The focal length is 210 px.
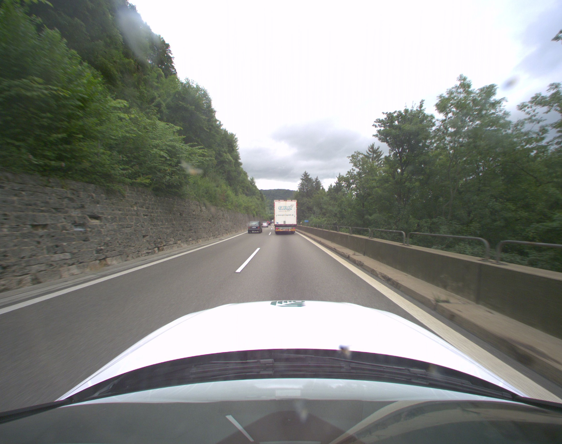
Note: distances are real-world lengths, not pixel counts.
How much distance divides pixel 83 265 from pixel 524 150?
21.8 m

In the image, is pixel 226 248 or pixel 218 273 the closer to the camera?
pixel 218 273

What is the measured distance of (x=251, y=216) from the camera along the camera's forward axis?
53388 millimetres

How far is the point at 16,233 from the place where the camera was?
4984 millimetres

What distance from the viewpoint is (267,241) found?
54.2ft

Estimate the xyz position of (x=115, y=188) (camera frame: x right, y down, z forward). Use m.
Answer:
(-6.54, -1.21, 8.13)

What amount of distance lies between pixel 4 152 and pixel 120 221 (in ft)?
11.6

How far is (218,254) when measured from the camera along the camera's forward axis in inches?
392

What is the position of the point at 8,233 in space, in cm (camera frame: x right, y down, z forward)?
(-638, 28, 484)

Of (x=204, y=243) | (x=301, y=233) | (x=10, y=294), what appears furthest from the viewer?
(x=301, y=233)

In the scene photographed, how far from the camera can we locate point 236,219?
30.8 m

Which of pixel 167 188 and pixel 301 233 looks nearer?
pixel 167 188

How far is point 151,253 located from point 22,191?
15.8 feet

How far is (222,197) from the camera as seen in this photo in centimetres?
2479

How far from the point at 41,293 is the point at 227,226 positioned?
64.5 feet

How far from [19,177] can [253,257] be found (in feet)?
23.1

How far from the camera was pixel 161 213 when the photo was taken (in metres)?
11.3

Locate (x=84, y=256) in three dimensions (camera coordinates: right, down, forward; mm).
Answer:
(-6171, 1084, 6467)

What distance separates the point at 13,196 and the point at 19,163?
0.87 meters

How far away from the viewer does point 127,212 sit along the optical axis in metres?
8.78

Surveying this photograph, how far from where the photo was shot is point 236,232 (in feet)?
93.3

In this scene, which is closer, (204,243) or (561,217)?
(561,217)

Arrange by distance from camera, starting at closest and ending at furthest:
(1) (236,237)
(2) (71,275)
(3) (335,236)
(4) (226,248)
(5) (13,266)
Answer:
(5) (13,266)
(2) (71,275)
(4) (226,248)
(3) (335,236)
(1) (236,237)
